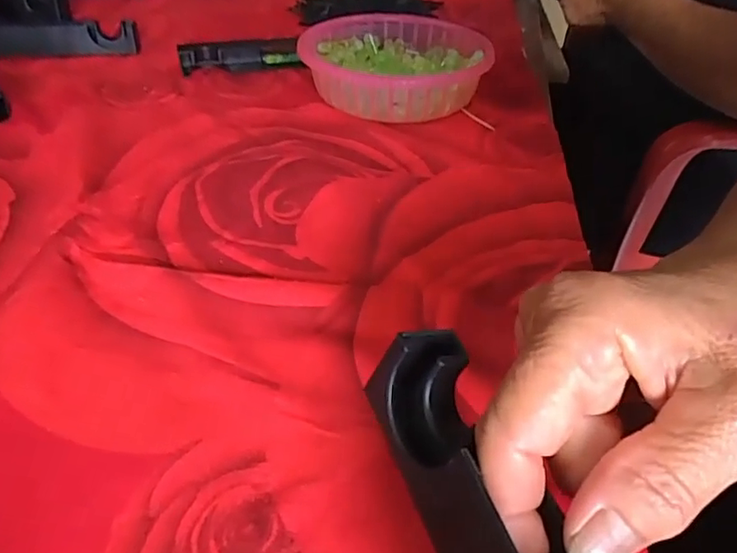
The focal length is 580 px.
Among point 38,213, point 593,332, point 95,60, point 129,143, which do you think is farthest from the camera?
point 95,60

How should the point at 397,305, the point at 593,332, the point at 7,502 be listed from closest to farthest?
the point at 593,332 < the point at 7,502 < the point at 397,305

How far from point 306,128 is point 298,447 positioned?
0.295 m

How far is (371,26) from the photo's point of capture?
0.565 m

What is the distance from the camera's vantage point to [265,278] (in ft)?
1.088

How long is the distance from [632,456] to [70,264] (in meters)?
0.296

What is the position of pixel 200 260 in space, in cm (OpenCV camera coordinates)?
(-9.5, -1.1, 34.5)

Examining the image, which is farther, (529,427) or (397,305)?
(397,305)

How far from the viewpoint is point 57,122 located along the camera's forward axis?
0.461 metres

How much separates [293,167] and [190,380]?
196mm

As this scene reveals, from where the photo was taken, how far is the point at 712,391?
0.500ft

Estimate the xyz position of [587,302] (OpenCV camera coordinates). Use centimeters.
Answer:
(6.1, 0.7, 15.9)

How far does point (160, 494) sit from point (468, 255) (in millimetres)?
205

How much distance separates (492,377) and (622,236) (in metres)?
0.388

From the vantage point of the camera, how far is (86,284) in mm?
326

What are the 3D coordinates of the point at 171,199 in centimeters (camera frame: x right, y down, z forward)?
(-12.7, -5.1, 39.0)

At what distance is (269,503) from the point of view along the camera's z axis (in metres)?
0.233

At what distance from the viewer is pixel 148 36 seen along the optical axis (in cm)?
61.9

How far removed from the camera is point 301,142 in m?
0.452

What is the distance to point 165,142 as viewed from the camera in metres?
0.449

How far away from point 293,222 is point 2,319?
0.528ft

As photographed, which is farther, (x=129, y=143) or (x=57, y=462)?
(x=129, y=143)

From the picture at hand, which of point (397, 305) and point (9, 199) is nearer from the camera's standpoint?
point (397, 305)
